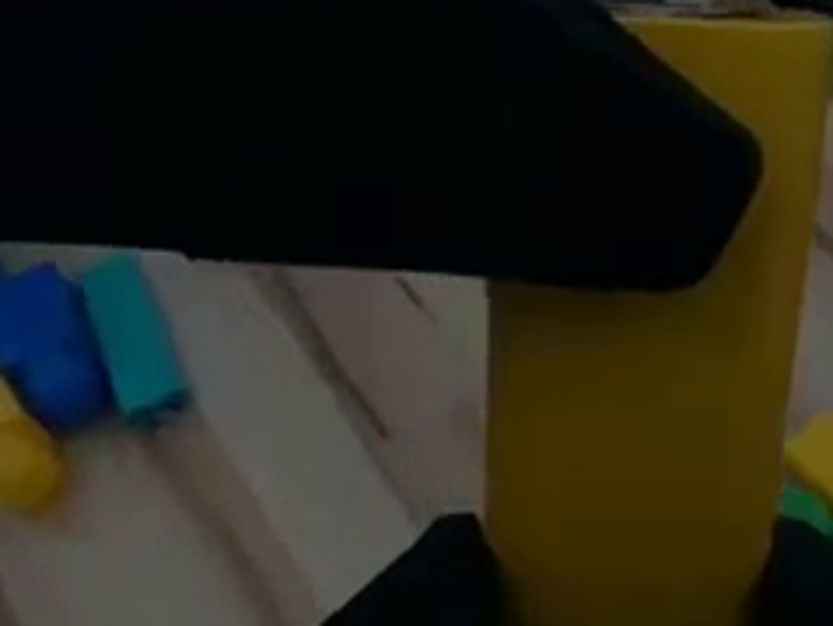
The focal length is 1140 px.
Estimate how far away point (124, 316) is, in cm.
43.8
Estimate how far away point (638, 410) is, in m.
0.087
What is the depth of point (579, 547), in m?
0.091
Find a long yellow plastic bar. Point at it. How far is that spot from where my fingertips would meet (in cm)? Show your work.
Where the fingertips would meet: pixel (625, 569), depth ≈ 10.9 cm
Long yellow plastic bar: pixel (642, 403), depth ≈ 8.7 cm
Ahead = object depth - fingertip depth = 8.7 - 10.9 = -2.2 cm
Right of the fingertips ≈ -0.1 cm
Down from the fingertips ≈ -1.6 cm
Straight-line distance = √(ahead² + right² + down²) = √((-2.2)² + (-0.1)² + (-1.6)²) = 2.7 cm
